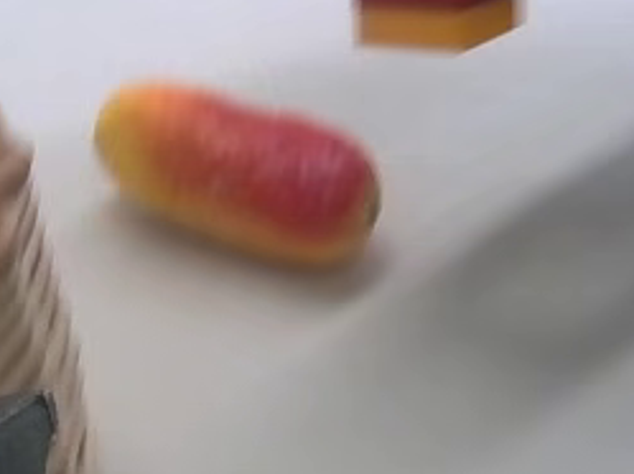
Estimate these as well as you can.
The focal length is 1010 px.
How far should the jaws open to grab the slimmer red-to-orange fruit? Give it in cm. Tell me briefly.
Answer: Around 4.8 centimetres across.
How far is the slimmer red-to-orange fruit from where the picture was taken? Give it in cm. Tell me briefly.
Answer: About 32.2 centimetres.
